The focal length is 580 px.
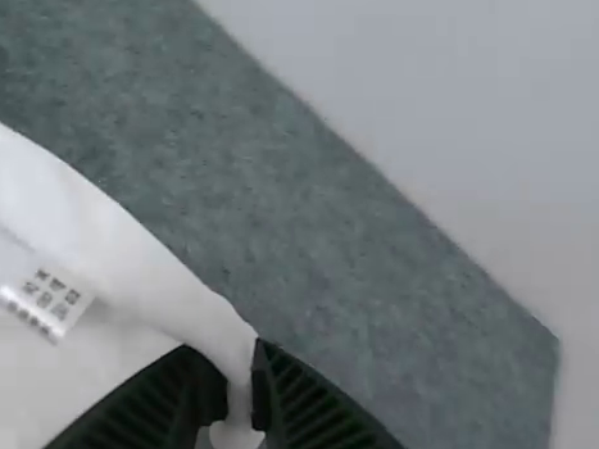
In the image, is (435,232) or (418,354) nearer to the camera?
(418,354)

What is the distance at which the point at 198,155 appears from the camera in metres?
0.440

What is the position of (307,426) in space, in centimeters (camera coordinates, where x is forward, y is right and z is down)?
(9.9, 0.1, 3.5)

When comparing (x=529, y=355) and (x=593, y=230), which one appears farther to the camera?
(x=529, y=355)

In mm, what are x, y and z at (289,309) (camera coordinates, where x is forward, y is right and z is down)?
(444, -8, 66)

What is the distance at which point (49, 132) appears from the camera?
1.219 feet

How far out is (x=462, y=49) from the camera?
0.471 meters

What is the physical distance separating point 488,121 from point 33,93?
0.360 m

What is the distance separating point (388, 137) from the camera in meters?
0.562

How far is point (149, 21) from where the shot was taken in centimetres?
45.1

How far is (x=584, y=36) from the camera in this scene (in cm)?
43.2

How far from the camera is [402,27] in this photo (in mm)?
474

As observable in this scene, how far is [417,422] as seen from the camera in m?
0.489

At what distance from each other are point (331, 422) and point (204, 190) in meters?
0.347

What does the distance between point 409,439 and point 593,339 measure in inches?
10.82

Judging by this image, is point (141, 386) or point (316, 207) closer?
point (141, 386)

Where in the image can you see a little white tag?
[42, 299]

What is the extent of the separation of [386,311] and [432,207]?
0.457ft
